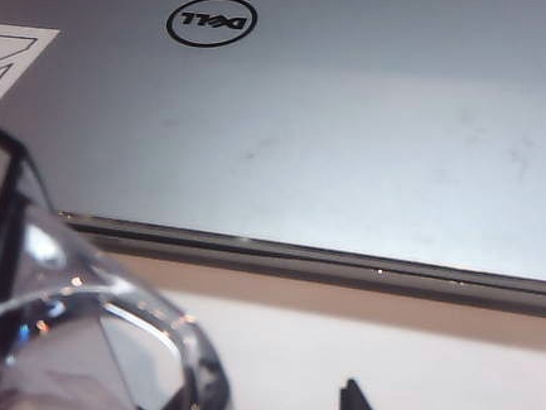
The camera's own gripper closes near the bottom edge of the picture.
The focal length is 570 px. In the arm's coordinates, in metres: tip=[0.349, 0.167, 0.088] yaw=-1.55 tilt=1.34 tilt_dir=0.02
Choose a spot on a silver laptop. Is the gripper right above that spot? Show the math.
Silver laptop: at (310, 96)
Going straight down, the gripper lands: below the picture
Offset right in the picture: about -0.001 m
Offset up in the picture: about 0.137 m
Picture right, in the arm's axes = (cos(yaw), sin(yaw)) = (cos(-1.55), sin(-1.55)) = (0.021, -1.000)
Picture up, in the arm's axes = (-sin(yaw), cos(yaw)) = (1.000, 0.021)
Move = offset right * picture right + offset up * picture up = -0.001 * (0.021, -1.000) + 0.137 * (1.000, 0.021) = (0.137, 0.004) m
Goal = tip + move = (0.349, 0.167) + (0.137, 0.004) = (0.486, 0.171) m
Distance to move = sqrt(0.137^2 + 0.004^2) = 0.137 m
Lined up (within 0.02 m)? 0.137 >= 0.02, so no
